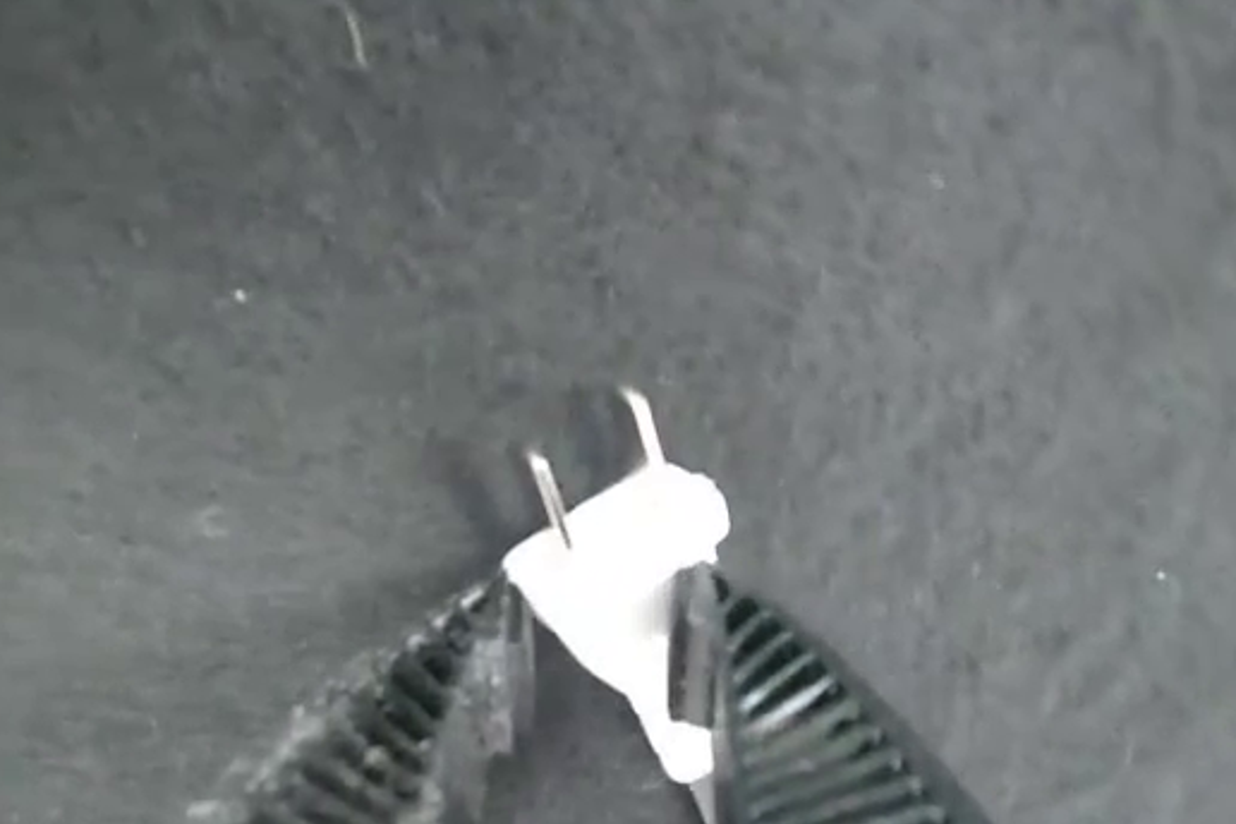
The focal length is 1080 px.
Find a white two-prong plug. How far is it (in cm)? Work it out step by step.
Location: (600, 568)
Opposite edges: (572, 652), (730, 523)
Span in the image = √((730 - 572)² + (652 - 523)²) = 204 px
Real span ≈ 2.4 cm
Distance = focal length × real span / span in the image = 1080 × 2.4 / 204 = 12.7 cm
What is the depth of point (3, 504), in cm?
11.3
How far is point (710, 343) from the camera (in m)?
0.119
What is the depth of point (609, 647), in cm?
12.6
